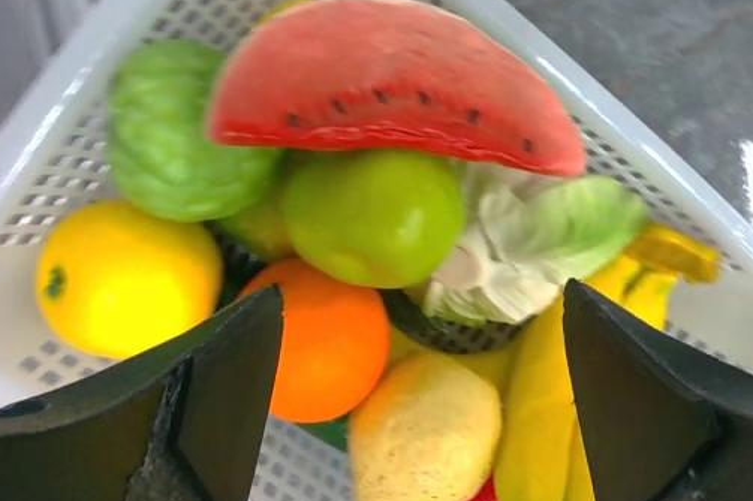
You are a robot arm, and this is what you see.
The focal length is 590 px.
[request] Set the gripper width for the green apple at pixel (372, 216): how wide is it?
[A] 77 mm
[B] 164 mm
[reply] [A]
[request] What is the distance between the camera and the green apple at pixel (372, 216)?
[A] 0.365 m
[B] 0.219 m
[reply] [B]
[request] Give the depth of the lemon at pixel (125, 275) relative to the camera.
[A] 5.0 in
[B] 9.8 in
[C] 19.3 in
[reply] [B]
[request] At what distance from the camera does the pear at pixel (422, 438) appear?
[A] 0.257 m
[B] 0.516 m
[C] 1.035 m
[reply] [A]
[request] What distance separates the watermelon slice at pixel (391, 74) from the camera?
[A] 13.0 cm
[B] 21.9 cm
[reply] [B]
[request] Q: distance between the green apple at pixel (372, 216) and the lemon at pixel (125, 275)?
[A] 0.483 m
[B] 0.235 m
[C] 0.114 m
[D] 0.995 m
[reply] [C]
